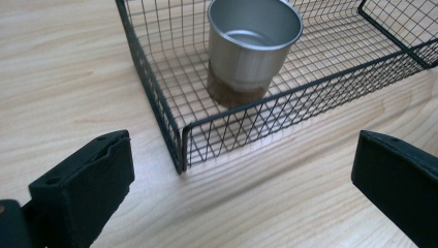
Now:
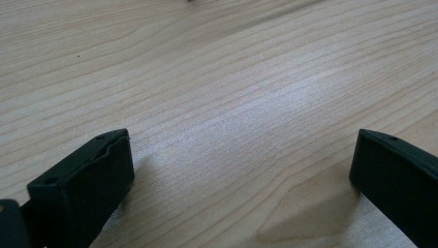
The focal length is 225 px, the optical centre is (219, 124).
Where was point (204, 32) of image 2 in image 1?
[188, 207]
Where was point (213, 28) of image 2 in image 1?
[195, 203]
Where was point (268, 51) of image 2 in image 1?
[234, 227]
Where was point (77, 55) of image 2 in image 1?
hidden
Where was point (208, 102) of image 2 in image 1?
out of view
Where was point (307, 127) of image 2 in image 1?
out of view
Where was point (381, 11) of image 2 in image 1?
[316, 187]
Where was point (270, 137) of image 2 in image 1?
out of view
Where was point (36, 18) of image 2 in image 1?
hidden
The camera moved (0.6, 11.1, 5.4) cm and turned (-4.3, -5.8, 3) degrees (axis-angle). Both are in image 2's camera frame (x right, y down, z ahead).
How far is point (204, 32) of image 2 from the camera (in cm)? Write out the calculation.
Match in image 1: (188, 207)
Lens distortion: small
Without the rotation = (188, 207) rotated by (4.3, 5.8, -3) degrees = (215, 189)
Shift in y = 189 − 32 = 157 px
Pixels from centre = 189 − 124 = 65 px
Depth = (focal length × move down − pixels from centre × move ahead) ÷ shift = (225 × 11.1 − 65 × 5.4) ÷ 157 = (2497.5 − 351) ÷ 157 = 2146.5 ÷ 157 = 13.7 cm
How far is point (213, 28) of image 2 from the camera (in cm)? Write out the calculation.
Match in image 1: (195, 203)
Lens distortion: small
Without the rotation = (195, 203) rotated by (4.3, 5.8, -3) degrees = (222, 185)
Shift in y = 185 − 28 = 157 px
Pixels from centre = 185 − 124 = 61 px
Depth = (focal length × move down − pixels from centre × move ahead) ÷ shift = (225 × 11.1 − 61 × 5.4) ÷ 157 = (2497.5 − 329.4) ÷ 157 = 2168.1 ÷ 157 = 13.8 cm
